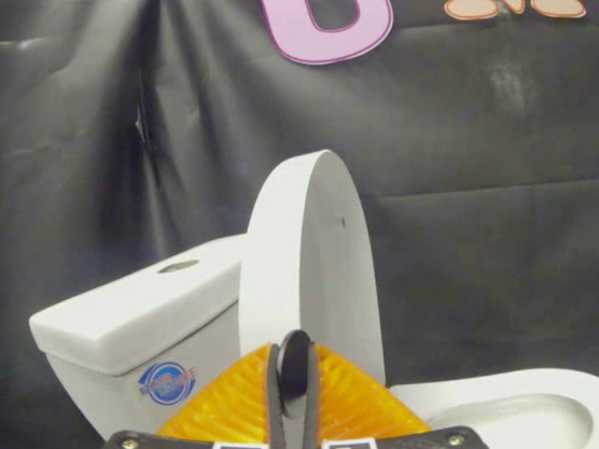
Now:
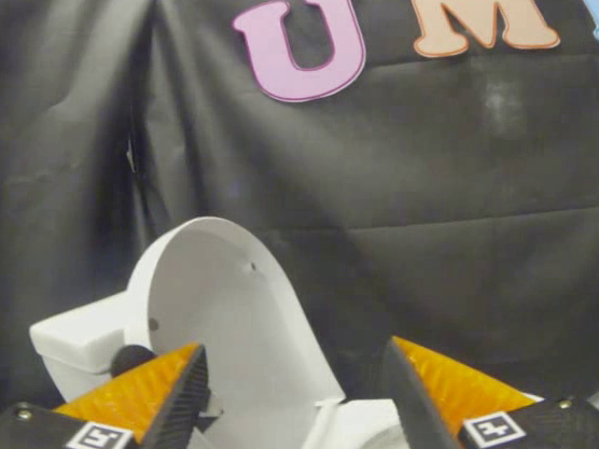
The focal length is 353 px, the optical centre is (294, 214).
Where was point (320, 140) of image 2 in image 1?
[346, 103]
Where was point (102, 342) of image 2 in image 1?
[120, 334]
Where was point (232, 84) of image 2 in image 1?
[248, 49]
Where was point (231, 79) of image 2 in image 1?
[247, 43]
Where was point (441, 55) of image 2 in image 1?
[472, 18]
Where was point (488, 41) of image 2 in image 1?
[517, 7]
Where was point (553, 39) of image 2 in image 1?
[579, 9]
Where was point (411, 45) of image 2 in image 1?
[440, 7]
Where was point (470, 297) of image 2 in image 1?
[507, 270]
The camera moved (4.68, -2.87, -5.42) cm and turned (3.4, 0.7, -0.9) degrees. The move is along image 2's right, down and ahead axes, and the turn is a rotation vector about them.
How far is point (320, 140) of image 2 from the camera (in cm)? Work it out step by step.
Match in image 1: (346, 103)
Lens distortion: too large to triangulate
Estimated depth ≈ 75.2 cm
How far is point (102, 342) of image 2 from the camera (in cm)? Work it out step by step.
Match in image 1: (120, 334)
Lens distortion: too large to triangulate
Estimated depth ≈ 25.0 cm
